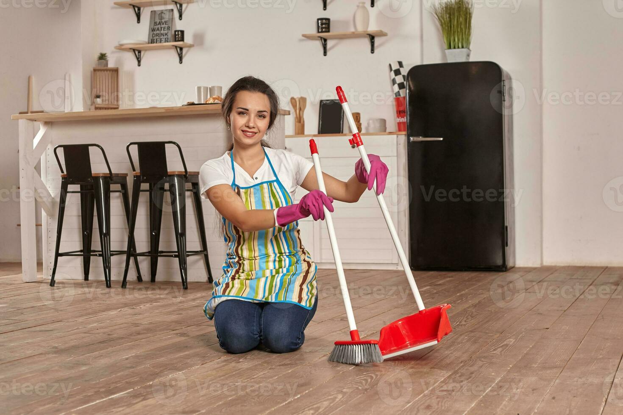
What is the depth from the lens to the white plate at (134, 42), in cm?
591.6
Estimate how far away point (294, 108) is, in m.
5.383
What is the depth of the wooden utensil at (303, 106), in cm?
540.6
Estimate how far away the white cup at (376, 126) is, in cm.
511.7
